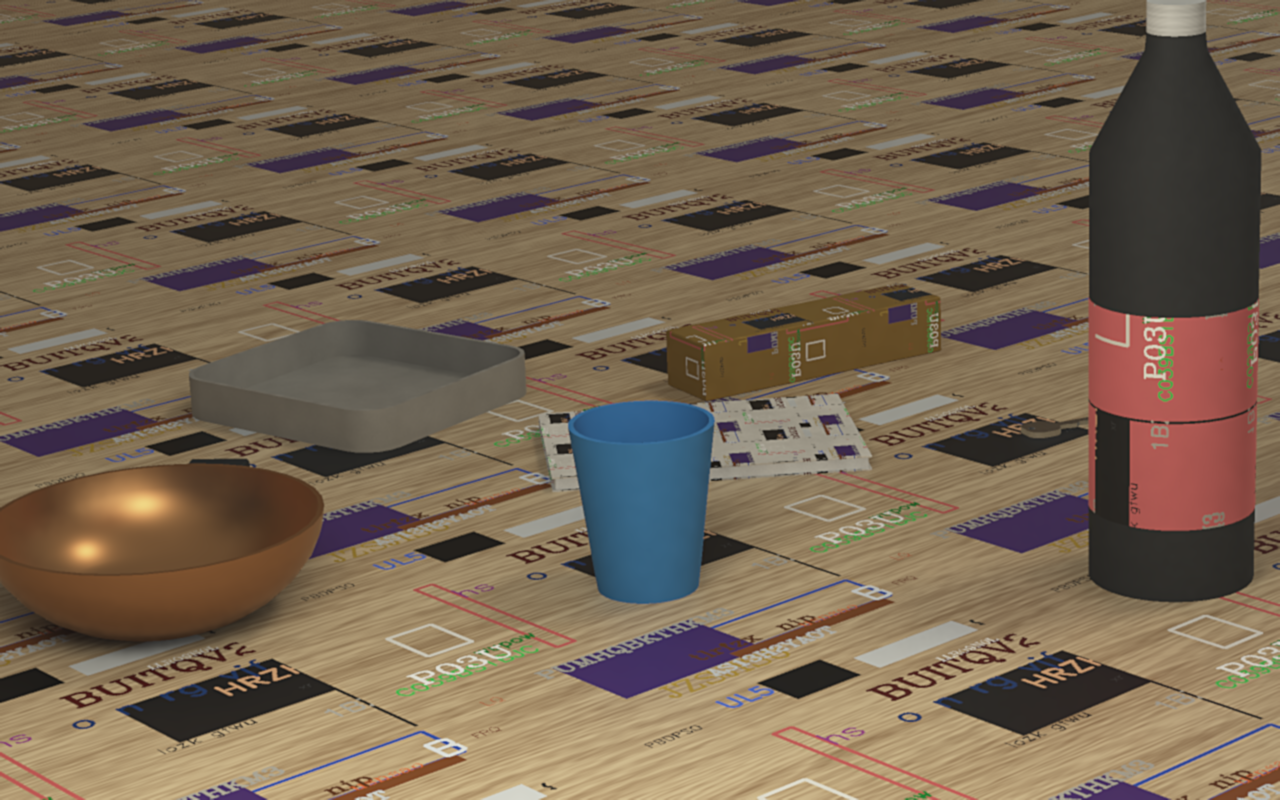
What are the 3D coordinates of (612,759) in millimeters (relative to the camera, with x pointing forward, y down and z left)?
(1430, 169, 13)

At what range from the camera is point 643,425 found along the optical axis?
65.43 inches

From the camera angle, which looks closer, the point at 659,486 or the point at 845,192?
the point at 659,486

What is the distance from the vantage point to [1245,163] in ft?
5.050

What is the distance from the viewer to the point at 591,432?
1649mm

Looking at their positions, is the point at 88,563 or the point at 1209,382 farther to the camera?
the point at 88,563

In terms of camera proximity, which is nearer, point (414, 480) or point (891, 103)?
point (414, 480)

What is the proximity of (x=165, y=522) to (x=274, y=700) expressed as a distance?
0.728 ft

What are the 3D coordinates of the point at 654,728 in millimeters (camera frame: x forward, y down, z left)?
(1463, 158, -7)

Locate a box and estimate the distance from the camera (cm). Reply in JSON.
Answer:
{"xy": [803, 341], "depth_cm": 200.5}

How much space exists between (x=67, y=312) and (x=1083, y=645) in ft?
3.246

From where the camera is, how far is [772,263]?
7.597 feet

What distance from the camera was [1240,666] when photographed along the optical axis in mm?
1507

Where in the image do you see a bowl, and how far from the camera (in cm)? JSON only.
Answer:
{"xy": [154, 539], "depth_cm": 170.0}

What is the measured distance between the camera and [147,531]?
5.585ft

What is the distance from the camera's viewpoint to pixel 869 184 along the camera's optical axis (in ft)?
8.393

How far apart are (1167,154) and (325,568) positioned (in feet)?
1.711

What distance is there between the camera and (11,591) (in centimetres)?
158.4

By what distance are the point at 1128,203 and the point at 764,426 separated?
1.320 feet
